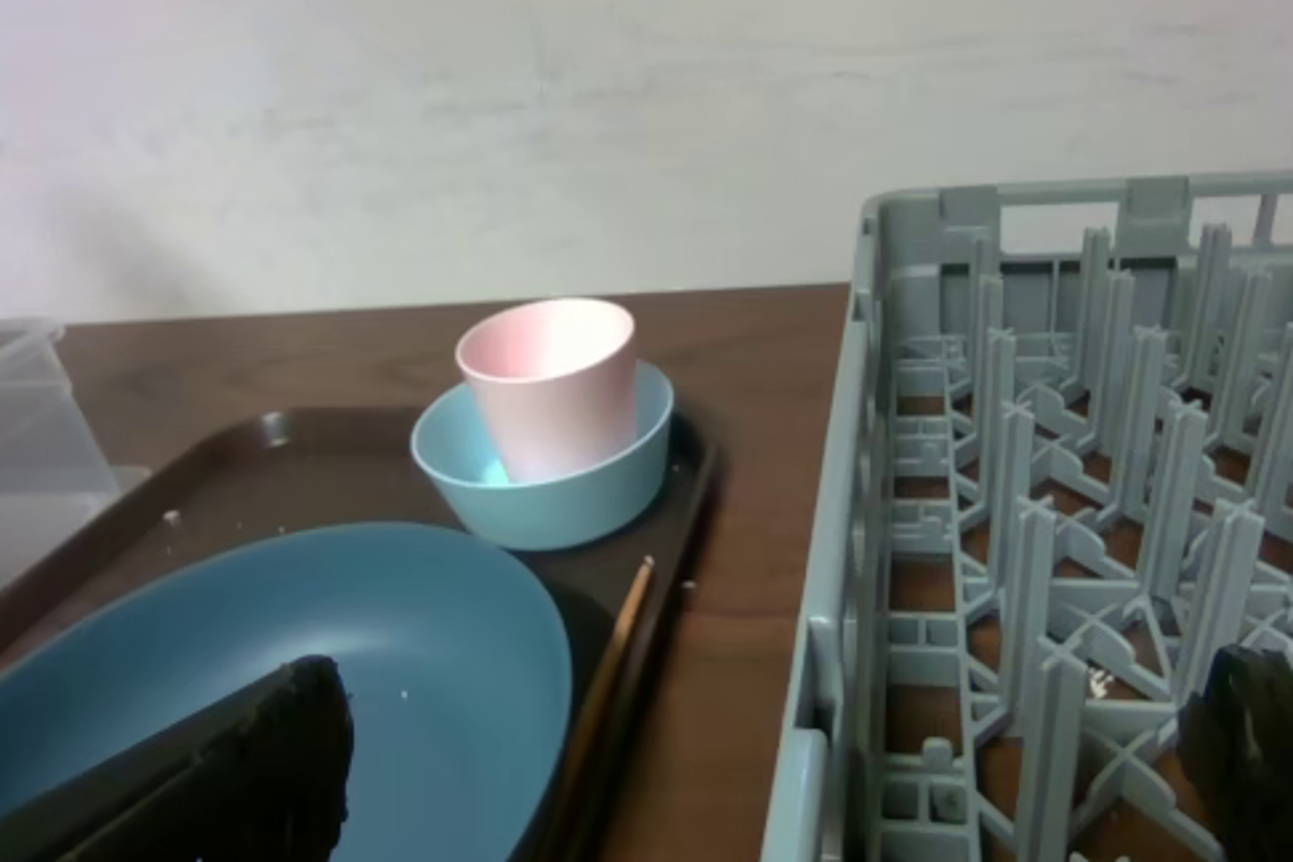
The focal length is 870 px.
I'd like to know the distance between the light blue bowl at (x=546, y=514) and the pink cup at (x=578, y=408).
Approximately 4.8 cm
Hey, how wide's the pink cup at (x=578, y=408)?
Approximately 6.7 cm
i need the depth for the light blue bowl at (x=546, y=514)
Approximately 36.0 cm
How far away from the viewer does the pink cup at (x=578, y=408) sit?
Approximately 35.0 cm
